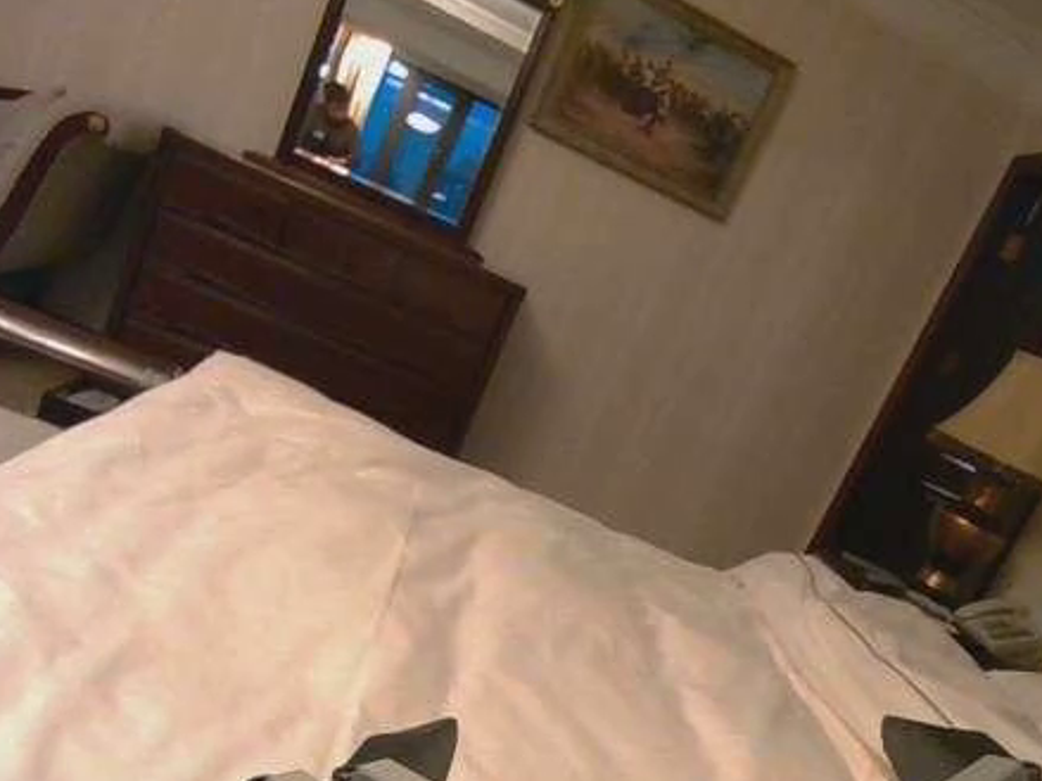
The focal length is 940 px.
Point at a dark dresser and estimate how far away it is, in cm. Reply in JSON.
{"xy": [255, 262], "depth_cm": 280.1}
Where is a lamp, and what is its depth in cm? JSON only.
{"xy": [1021, 428], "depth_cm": 239.8}
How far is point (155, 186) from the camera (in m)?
2.692
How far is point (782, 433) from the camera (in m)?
3.749
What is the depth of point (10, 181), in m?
2.445
